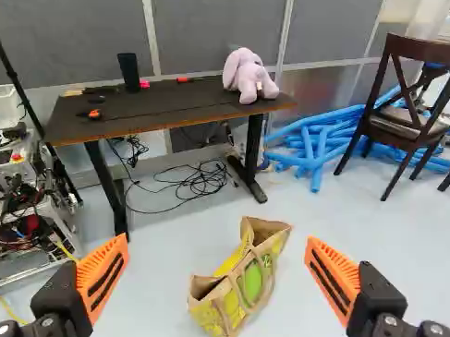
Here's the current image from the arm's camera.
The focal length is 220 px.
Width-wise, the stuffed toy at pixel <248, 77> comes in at 21 cm.
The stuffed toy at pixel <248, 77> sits 98 cm from the camera.
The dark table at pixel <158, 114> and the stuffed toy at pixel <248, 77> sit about 43 cm from each other.
